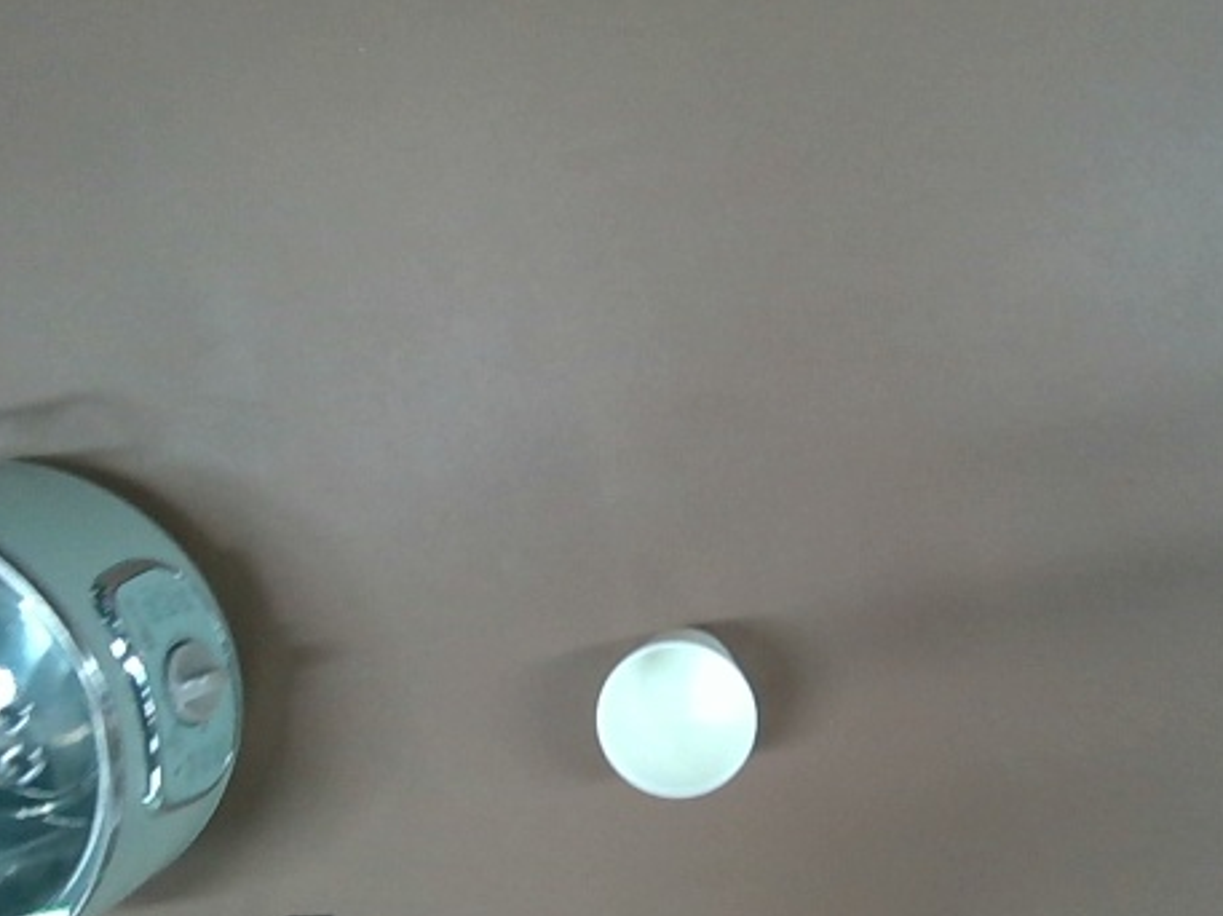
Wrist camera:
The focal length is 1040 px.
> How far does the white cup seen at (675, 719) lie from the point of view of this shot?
I'd estimate 20.1 in.
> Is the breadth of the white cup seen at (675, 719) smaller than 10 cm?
yes
